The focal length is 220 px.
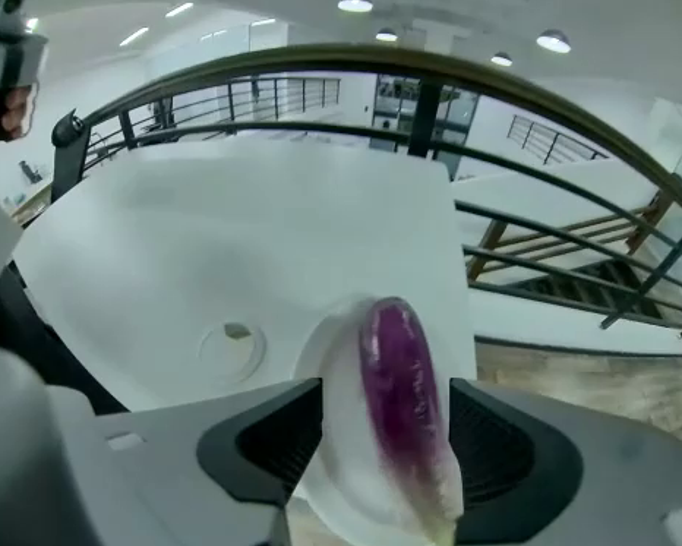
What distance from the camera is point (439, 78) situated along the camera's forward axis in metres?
0.41

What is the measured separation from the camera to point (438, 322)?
0.20m

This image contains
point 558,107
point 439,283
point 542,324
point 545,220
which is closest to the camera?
point 439,283

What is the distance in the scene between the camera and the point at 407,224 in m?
0.31

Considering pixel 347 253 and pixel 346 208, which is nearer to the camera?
pixel 347 253

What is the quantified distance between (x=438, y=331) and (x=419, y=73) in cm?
61.1

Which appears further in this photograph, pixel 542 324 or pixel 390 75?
pixel 542 324

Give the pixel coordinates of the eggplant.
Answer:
(397, 395)

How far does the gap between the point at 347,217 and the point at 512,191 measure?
229.1 centimetres

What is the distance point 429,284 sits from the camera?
0.778ft

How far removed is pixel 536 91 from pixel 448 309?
2.108ft

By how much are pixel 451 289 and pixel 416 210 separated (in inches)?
6.47

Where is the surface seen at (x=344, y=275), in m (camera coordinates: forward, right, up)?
(0.252, 0.004, -0.003)

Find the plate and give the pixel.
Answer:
(338, 479)

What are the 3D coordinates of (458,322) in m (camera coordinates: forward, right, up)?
(0.202, 0.120, -0.052)

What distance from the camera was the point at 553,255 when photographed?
190.7 centimetres

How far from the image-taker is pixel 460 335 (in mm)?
193

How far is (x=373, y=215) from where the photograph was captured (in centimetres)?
32.6

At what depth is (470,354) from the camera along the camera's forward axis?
7.05 inches
